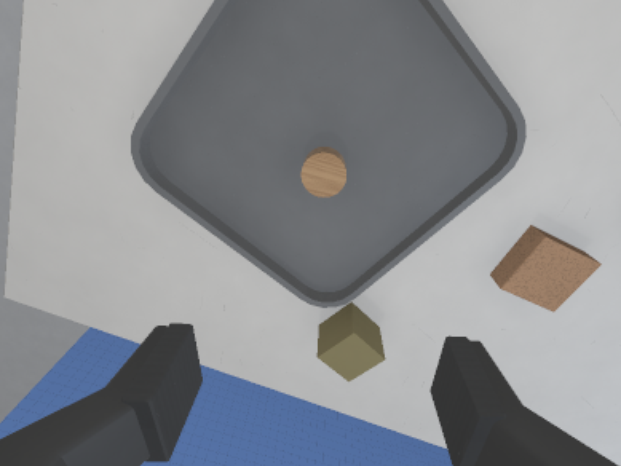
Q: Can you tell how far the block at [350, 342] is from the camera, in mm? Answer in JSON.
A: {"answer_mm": 380}
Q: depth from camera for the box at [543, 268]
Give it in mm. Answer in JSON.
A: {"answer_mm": 352}
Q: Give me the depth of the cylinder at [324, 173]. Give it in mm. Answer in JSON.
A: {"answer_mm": 324}
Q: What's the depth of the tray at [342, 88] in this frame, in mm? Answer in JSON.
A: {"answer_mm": 317}
